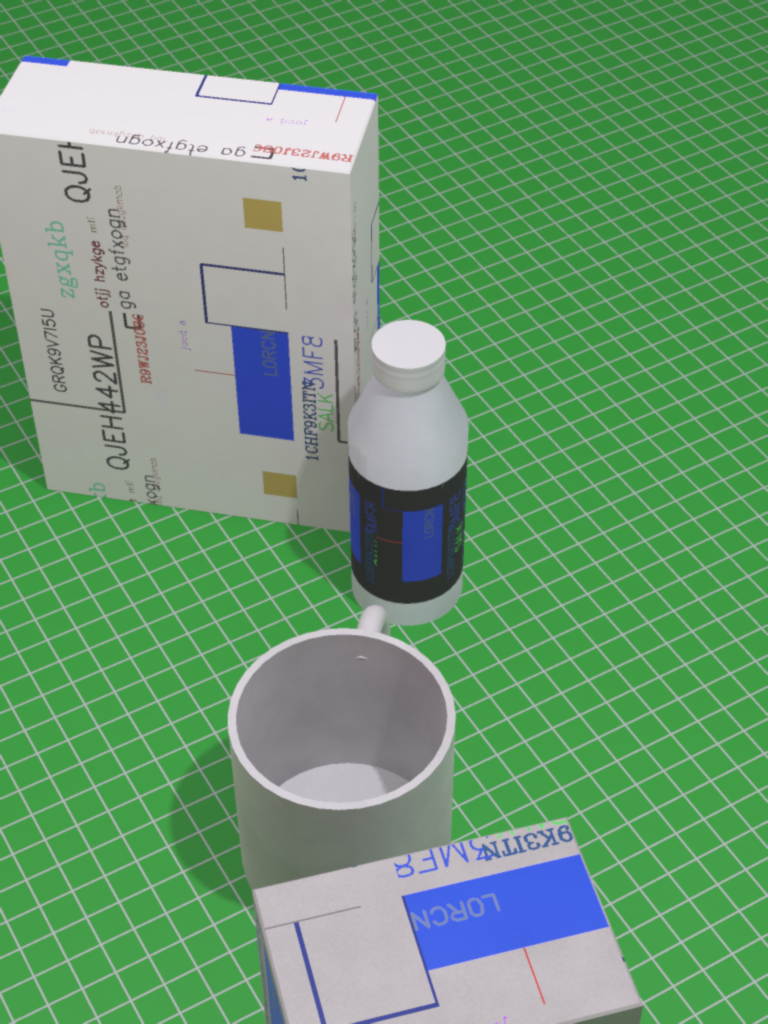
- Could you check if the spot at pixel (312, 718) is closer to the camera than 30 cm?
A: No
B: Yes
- A: No
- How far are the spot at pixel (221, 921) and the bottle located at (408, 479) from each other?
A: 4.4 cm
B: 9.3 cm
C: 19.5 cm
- C: 19.5 cm
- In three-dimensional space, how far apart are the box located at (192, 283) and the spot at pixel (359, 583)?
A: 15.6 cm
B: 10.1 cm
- A: 15.6 cm
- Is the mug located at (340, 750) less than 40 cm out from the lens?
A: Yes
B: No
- B: No
